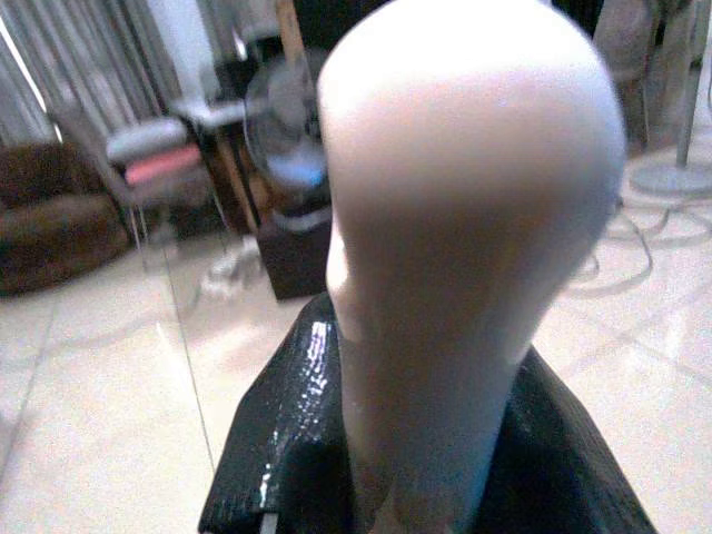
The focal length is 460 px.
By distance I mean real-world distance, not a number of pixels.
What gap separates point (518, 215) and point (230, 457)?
4.5cm

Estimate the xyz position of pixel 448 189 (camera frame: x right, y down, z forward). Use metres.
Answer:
(0.010, -0.009, 0.050)

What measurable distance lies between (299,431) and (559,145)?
45 mm

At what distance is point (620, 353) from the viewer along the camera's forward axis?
1.018 metres

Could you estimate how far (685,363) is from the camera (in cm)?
96.8

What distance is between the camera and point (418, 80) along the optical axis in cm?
4.9

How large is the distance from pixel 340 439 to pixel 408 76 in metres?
0.044

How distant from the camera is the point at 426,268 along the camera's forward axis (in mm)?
55

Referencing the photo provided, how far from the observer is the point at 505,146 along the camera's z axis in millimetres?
49

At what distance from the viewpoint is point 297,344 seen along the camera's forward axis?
0.213ft

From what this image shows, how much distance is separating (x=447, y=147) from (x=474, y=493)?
0.044 metres

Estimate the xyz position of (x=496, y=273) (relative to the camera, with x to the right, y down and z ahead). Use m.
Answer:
(0.017, 0.001, 0.056)

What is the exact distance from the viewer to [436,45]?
0.050 metres

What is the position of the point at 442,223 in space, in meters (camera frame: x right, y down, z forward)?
(0.009, -0.005, 0.051)

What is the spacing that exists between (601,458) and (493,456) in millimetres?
14

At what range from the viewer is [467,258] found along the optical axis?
0.054m

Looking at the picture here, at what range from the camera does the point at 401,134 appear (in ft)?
0.163
